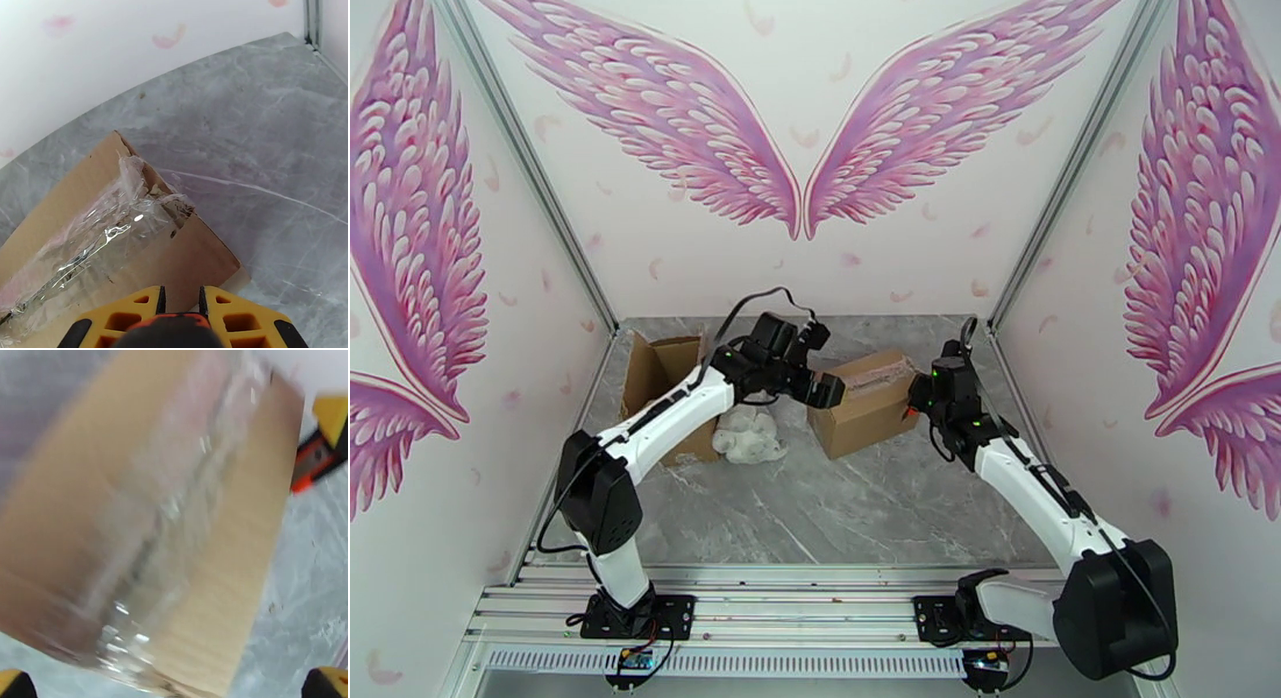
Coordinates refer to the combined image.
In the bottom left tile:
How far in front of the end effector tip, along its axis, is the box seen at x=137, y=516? About 8.1 cm.
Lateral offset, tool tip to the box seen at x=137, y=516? Probably 1.8 cm to the left.
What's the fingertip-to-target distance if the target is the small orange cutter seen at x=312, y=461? The fingertips are 19.1 cm from the small orange cutter seen at x=312, y=461.
